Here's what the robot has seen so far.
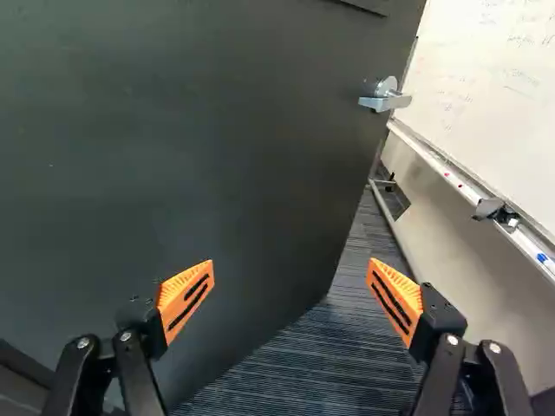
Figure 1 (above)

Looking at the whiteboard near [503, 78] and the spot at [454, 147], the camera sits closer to the whiteboard near [503, 78].
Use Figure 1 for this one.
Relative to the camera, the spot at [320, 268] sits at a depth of 897 millimeters.
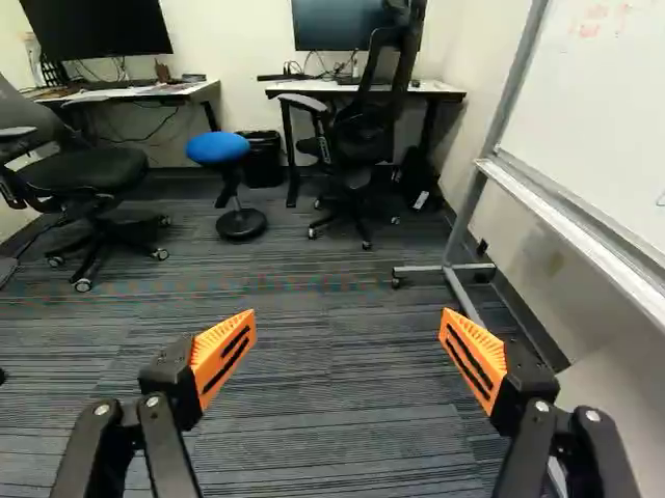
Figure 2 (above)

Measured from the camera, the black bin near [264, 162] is 2035 millimeters away.
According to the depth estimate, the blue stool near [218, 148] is 1228 millimeters from the camera.
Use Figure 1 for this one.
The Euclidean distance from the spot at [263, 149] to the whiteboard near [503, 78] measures 1038 millimeters.
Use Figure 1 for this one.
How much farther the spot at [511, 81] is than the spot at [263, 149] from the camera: 301 millimeters.
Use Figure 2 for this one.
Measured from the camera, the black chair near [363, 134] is 1252 millimeters away.
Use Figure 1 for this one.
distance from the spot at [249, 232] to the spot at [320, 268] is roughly 473 millimeters
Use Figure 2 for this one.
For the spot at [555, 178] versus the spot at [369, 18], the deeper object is the spot at [369, 18].
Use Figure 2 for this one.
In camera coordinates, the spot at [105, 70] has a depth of 1729 millimeters.
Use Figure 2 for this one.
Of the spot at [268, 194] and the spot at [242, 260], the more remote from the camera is the spot at [268, 194].
